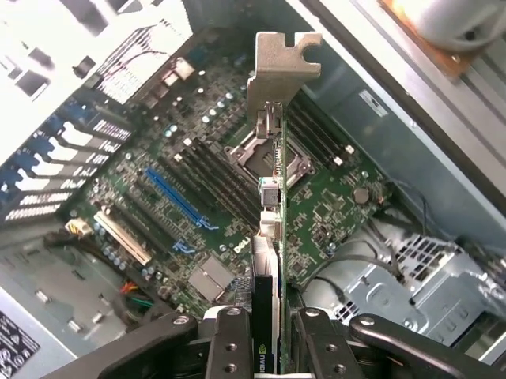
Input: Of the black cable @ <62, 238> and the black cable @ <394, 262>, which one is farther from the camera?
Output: black cable @ <394, 262>
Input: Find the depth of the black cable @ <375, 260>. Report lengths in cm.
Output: 33.2
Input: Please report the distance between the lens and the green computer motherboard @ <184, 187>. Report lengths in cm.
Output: 38.9
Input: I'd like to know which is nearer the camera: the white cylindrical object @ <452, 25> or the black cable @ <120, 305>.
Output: black cable
